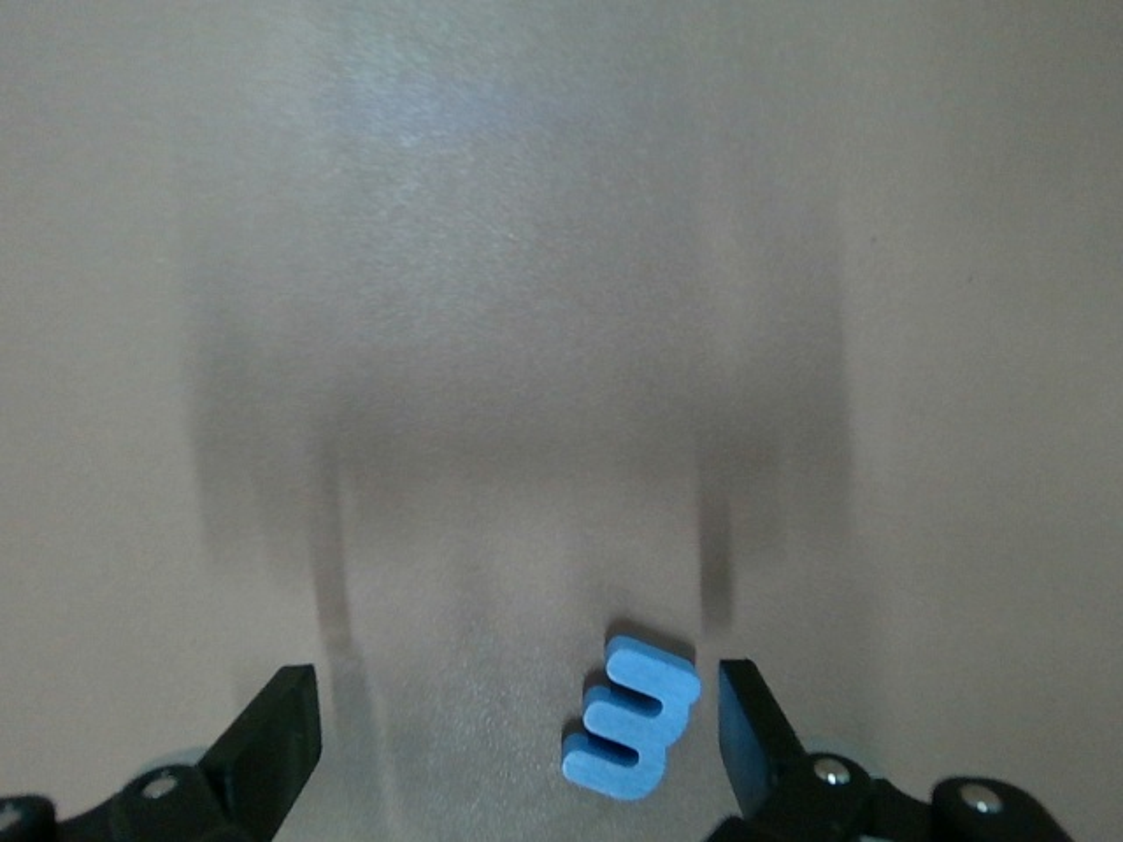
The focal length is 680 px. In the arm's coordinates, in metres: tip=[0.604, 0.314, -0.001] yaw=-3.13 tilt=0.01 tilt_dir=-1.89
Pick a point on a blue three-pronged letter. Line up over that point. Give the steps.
Blue three-pronged letter: at (632, 709)
Where the gripper would land: (521, 664)
Error right in the picture: about 0.027 m
Error up in the picture: about -0.009 m
Picture right, in the arm's axes = (cos(yaw), sin(yaw)) = (cos(-3.13), sin(-3.13)) = (-1.000, -0.012)
Picture up, in the arm's axes = (-sin(yaw), cos(yaw)) = (0.012, -1.000)
Move = error right * picture right + error up * picture up = 0.027 * (-1.000, -0.012) + (-0.009) * (0.012, -1.000) = (-0.027, 0.009) m
New position = tip + move = (0.604, 0.314) + (-0.027, 0.009) = (0.577, 0.323) m
Length of the move = sqrt((-0.027)^2 + 0.009^2) = 0.028 m
Lined up before moving (within 0.02 m)? 0.028 >= 0.02, so no
